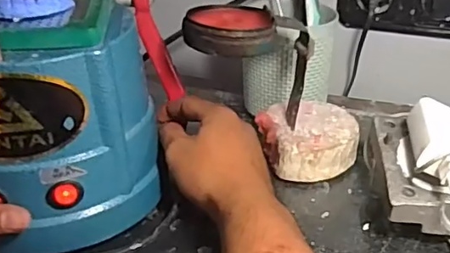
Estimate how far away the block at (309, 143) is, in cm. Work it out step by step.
Edge pixels: (257, 130), (359, 130)
Real size ≈ 9.5 cm
Size in pixels = 359 - 257 = 102 px
Focal length ≈ 530 px
Depth = focal length · real size / size in pixels = 530 · 9.5 / 102 = 49.4 cm
